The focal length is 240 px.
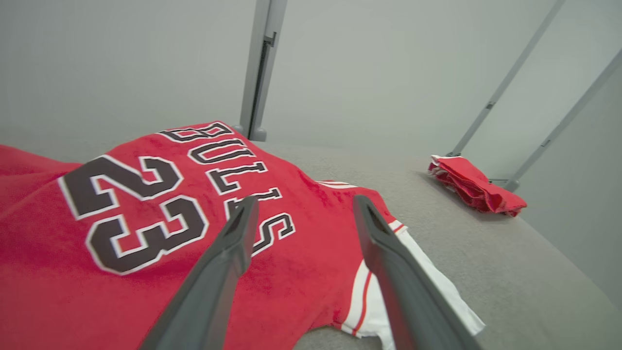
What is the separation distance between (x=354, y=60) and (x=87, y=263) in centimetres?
75.6

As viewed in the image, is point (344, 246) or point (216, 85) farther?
point (216, 85)

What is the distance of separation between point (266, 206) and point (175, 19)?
1.804 feet

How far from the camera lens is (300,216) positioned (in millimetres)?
230

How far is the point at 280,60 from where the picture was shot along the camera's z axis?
640 millimetres

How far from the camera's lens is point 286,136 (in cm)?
80.1

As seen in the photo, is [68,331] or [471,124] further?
[471,124]

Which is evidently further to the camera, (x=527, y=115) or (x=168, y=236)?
(x=527, y=115)

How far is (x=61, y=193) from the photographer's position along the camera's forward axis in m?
0.158

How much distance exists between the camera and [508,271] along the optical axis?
322 mm

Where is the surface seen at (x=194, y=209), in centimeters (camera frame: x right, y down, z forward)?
(-9.4, 1.9, 19.2)

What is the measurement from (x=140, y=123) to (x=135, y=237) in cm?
58.6

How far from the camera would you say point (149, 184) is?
18.6 cm

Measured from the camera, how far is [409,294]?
0.205ft

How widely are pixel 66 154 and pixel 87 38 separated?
398 mm

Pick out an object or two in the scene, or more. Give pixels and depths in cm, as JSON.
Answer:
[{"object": "garment", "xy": [302, 271], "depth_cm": 19.7}]

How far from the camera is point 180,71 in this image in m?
0.576

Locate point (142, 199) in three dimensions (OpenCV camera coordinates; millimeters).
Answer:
(-129, 10, 180)
